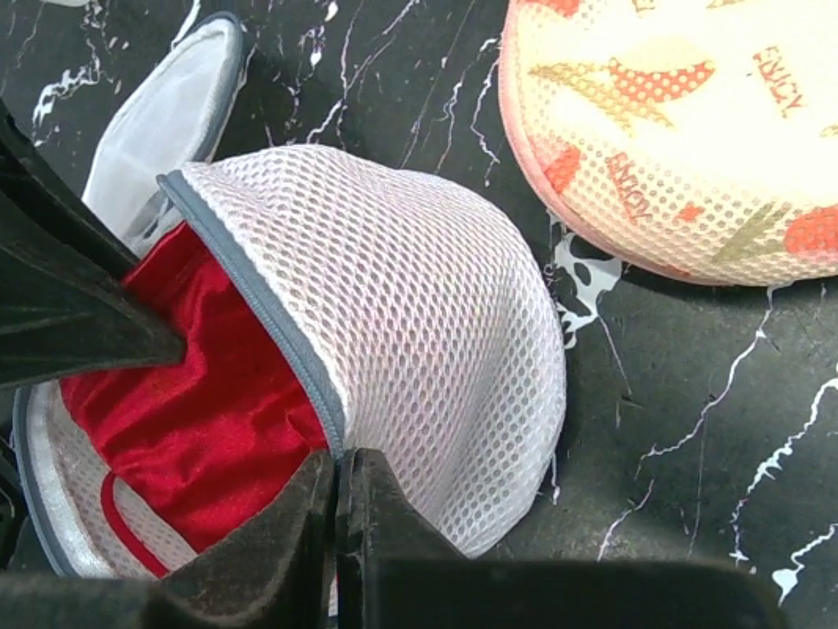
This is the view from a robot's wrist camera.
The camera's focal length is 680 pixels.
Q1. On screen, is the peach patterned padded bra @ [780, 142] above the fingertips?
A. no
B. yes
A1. B. yes

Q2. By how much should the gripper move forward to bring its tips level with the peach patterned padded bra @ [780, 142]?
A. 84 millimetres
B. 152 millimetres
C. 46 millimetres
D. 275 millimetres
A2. A. 84 millimetres

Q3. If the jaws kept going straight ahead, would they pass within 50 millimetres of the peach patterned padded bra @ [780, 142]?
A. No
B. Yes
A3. A. No

